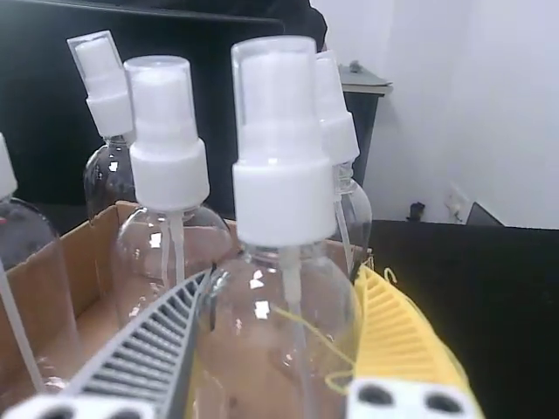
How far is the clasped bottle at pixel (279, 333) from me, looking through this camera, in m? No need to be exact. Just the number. 0.09
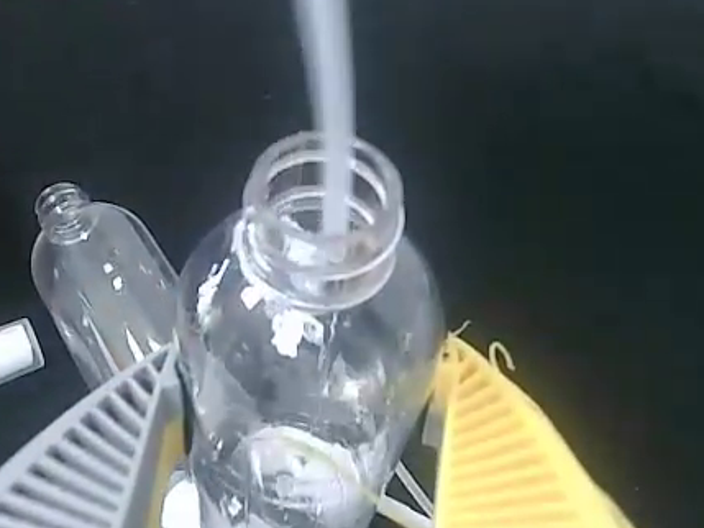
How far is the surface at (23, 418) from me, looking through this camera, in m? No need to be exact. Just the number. 0.24
